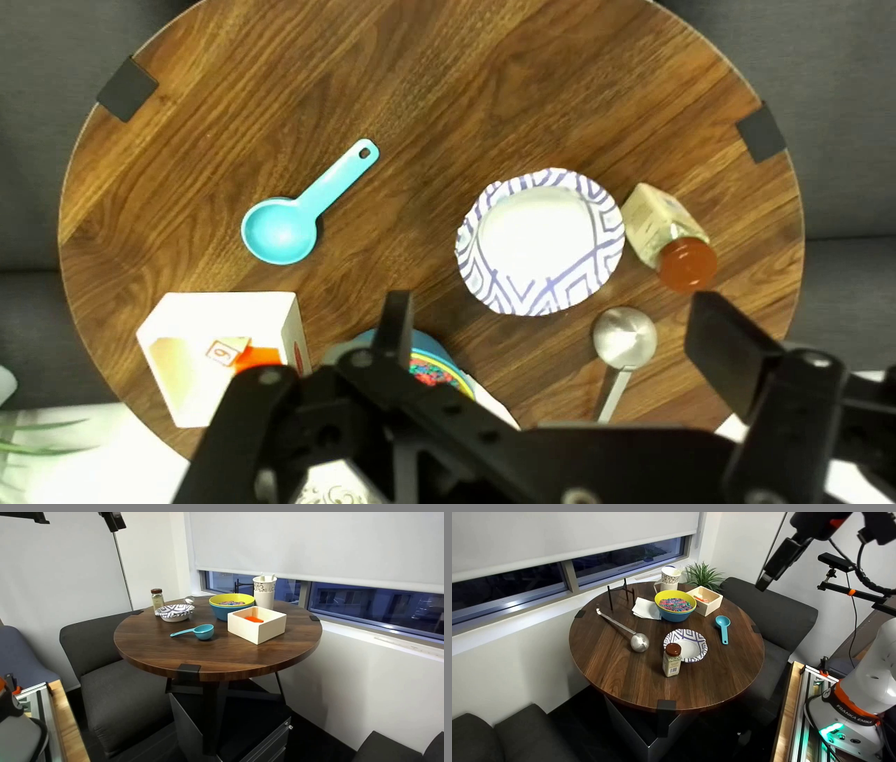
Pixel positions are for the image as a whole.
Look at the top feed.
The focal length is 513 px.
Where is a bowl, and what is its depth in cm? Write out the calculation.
Location: (540, 241)
Opposite edges: (458, 264), (622, 222)
Size in the image = sqrt((622 - 458)**2 + (264 - 222)**2) = 169 px
Actual size ~ 14.9 cm
Distance from the camera = focal length * actual size / size in the image = 513 * 14.9 / 169 = 45.2 cm
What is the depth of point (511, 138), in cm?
44.3
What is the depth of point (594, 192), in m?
0.433
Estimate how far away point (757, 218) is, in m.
0.489
